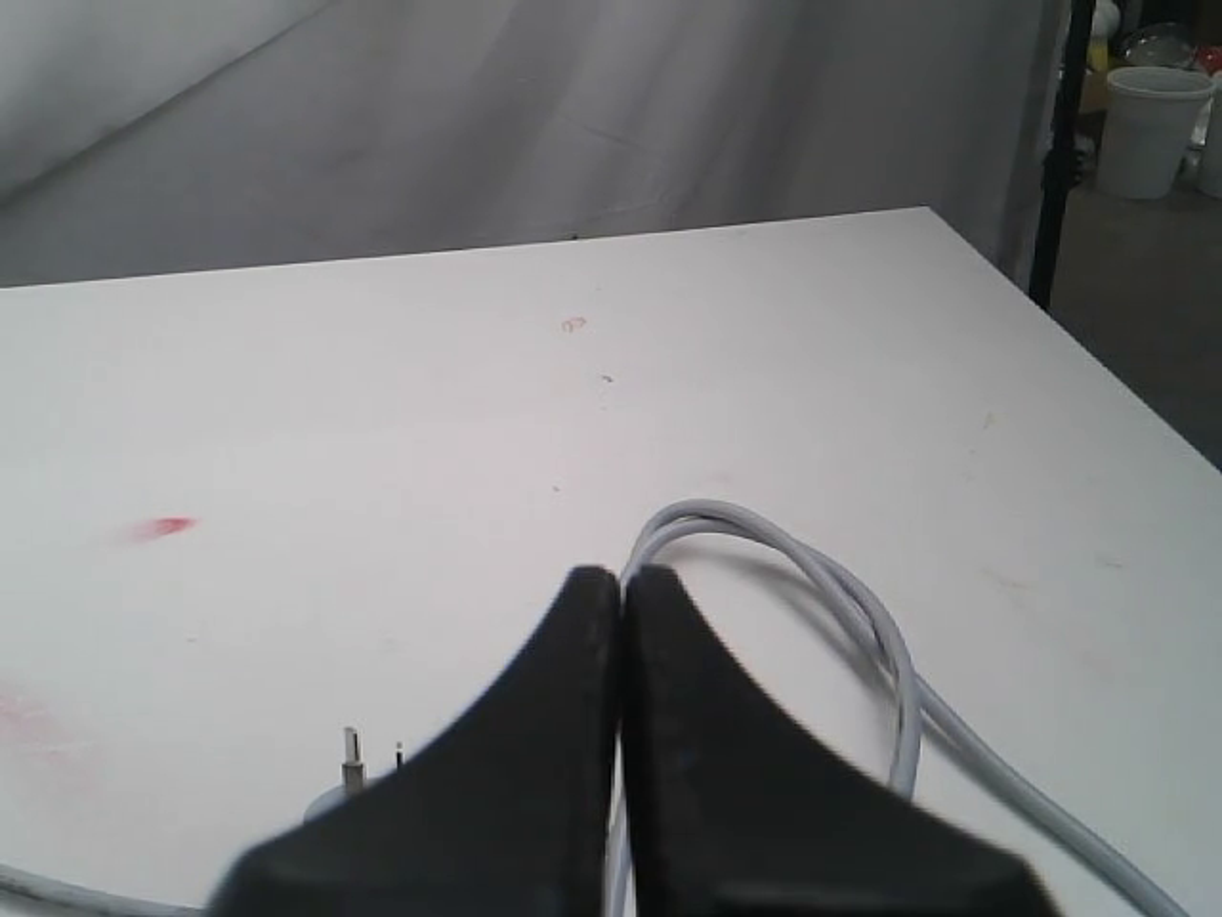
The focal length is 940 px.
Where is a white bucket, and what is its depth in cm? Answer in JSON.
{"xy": [1150, 130], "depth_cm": 240.1}
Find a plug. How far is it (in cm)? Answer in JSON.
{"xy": [354, 755], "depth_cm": 27.7}
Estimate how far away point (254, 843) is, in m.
0.295
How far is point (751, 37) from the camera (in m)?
0.924
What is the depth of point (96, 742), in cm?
32.8
